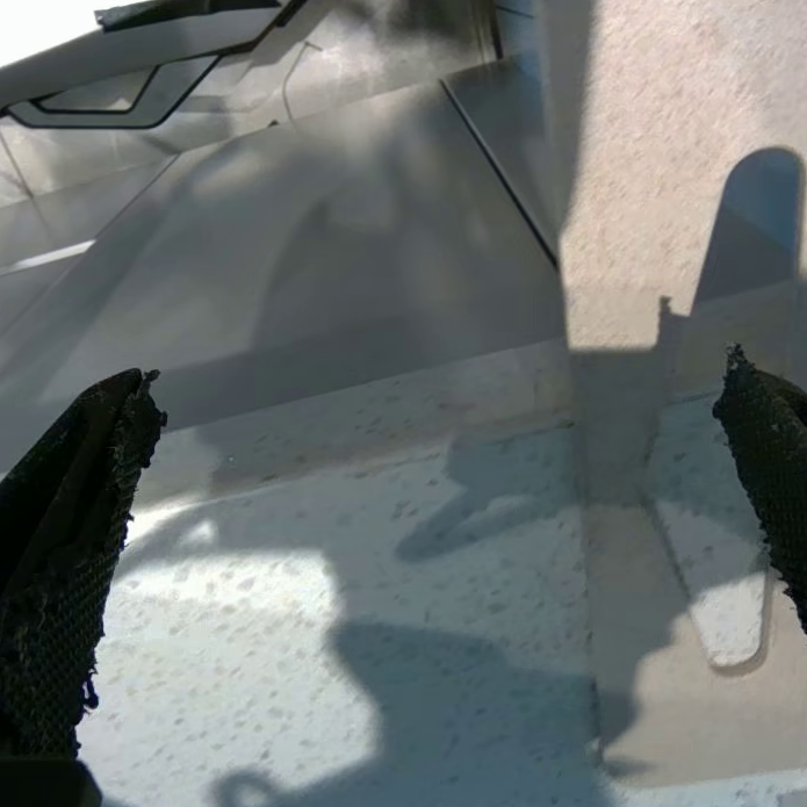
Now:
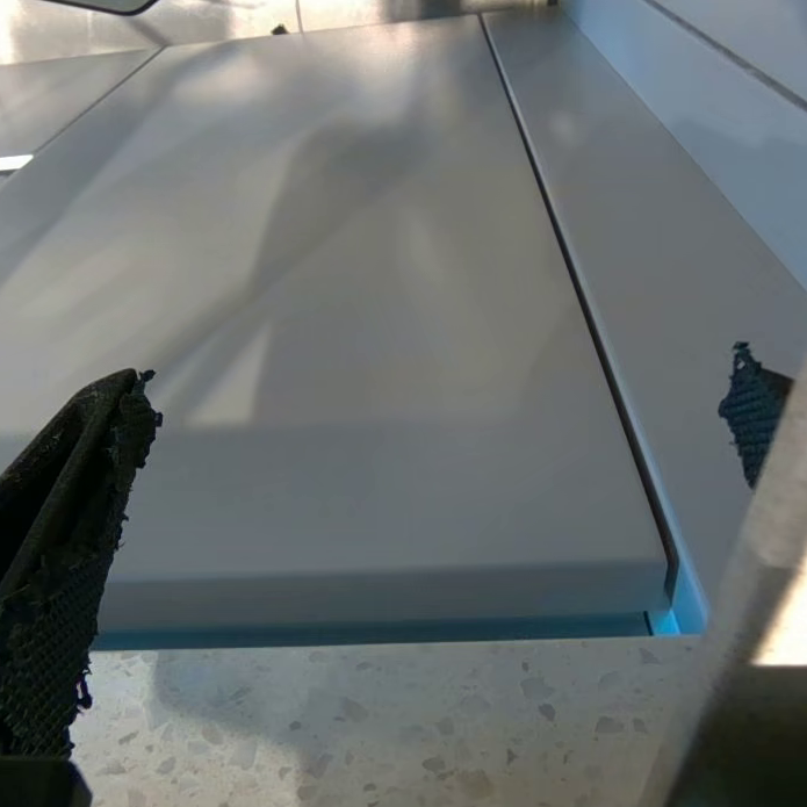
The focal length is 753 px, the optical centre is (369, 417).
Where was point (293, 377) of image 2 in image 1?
[330, 317]
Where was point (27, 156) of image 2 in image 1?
[90, 241]
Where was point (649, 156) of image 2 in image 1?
hidden
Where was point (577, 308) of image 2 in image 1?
[530, 240]
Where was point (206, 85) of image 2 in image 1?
[217, 175]
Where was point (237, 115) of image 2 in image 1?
[250, 186]
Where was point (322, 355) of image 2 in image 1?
[348, 302]
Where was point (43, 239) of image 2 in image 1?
[121, 286]
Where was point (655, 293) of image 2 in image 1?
hidden
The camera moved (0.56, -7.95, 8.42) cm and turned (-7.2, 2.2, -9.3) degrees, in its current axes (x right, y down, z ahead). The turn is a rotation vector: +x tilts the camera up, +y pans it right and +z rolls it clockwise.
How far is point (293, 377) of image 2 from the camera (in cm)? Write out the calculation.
Match in image 1: (330, 317)
Lens distortion: small
Without the rotation = (330, 317) rotated by (7.2, -2.2, 9.3) degrees = (325, 211)
Parallax in y = 211 - 377 = -166 px
Pixels from centre = 211 - 417 = -206 px
Depth = (focal length * move down - pixels from centre * move ahead) / parallax = (753 * (-7.95) - (-206) * 8.42) / (-166) = (-5986.35 - (-1734.52)) / (-166) = -4251.83 / (-166) = 25.6 cm
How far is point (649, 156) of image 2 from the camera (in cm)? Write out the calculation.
Match in image 1: hidden, so can't triangulate
Estimated depth ≈ 38.2 cm
